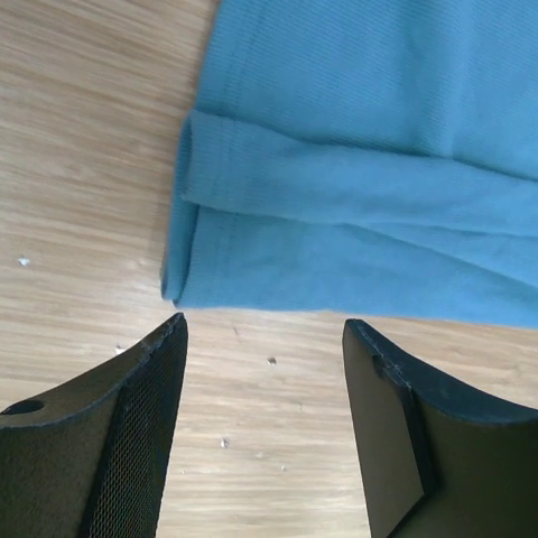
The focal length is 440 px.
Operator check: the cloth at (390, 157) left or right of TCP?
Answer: right
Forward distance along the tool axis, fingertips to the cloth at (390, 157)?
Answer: 81 millimeters
